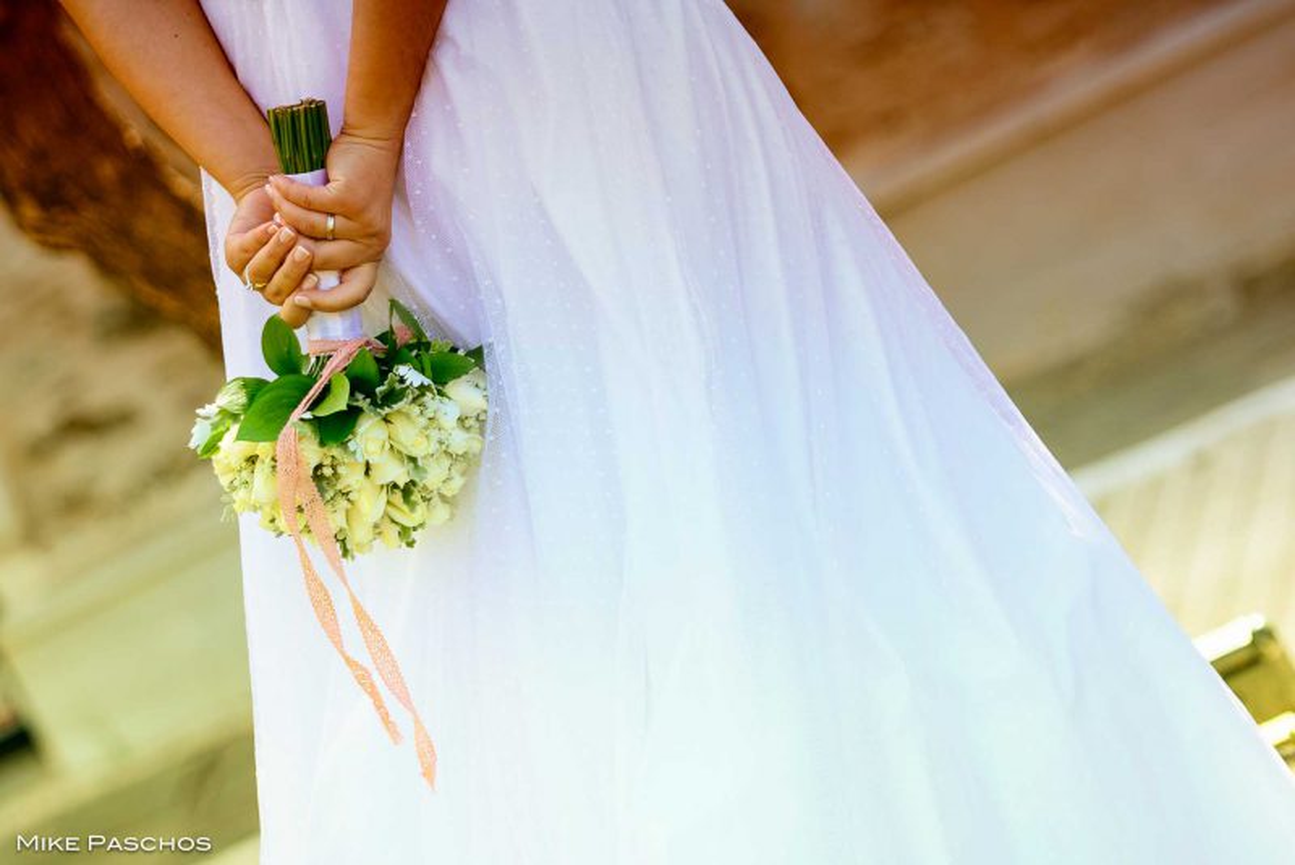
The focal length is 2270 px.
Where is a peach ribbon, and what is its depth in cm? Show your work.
Position in the image: (324, 538)
Edge pixels: (311, 340), (428, 784)
Apparent span = sqrt((428 - 311)^2 + (784 - 340)^2) = 459 px
True span ≈ 37.7 cm
Distance from the camera = focal length * true span / apparent span = 2270 * 37.7 / 459 = 186.4 cm
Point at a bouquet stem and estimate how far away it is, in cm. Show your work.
Position in the image: (308, 167)
Edge pixels: (298, 102), (337, 339)
Apparent span = sqrt((337 - 298)^2 + (339 - 102)^2) = 240 px
True span ≈ 20.3 cm
Distance from the camera = focal length * true span / apparent span = 2270 * 20.3 / 240 = 192.0 cm
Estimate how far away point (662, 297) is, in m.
1.899
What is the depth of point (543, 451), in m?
1.901
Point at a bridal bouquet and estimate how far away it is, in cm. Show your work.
Position in the image: (345, 439)
Edge pixels: (306, 99), (433, 784)
Apparent span = sqrt((433 - 306)^2 + (784 - 99)^2) = 697 px
True span ≈ 57.4 cm
Distance from the camera = focal length * true span / apparent span = 2270 * 57.4 / 697 = 186.9 cm
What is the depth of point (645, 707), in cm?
183.0
